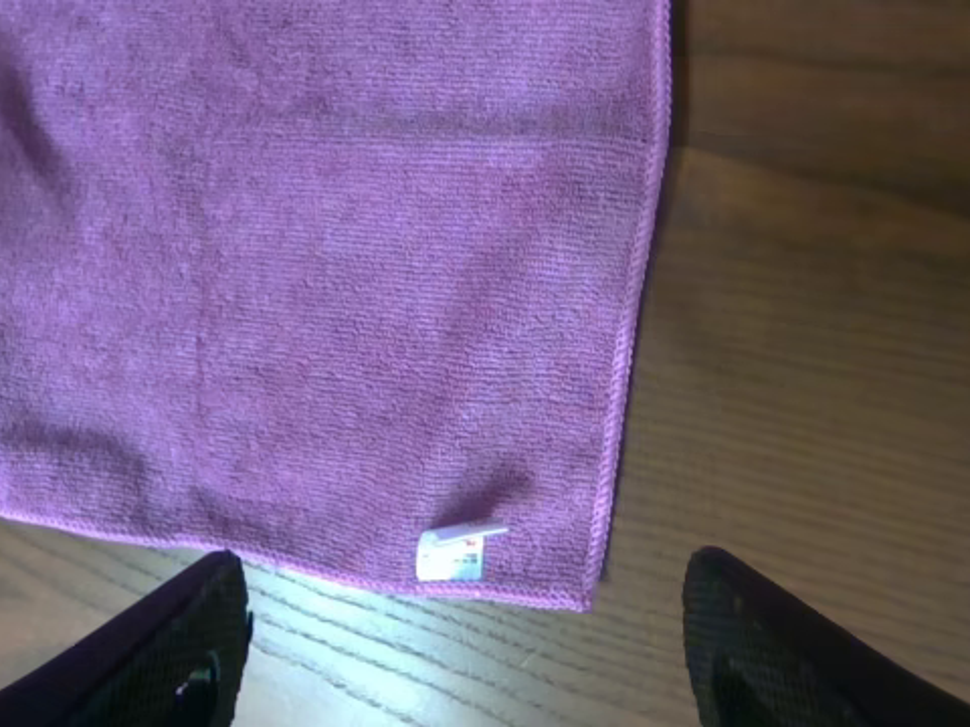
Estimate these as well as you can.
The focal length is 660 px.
Question: Is it true that the part of the lilac cloth at (245,229) is anywhere but the right half of the image?
Options: yes | no
Answer: yes

Question: If you swept your gaze across the photo from one side edge to the other, which edge, left or right, should you start from to reach the lilac cloth at (245,229) as early as possible?
Options: right | left
Answer: left

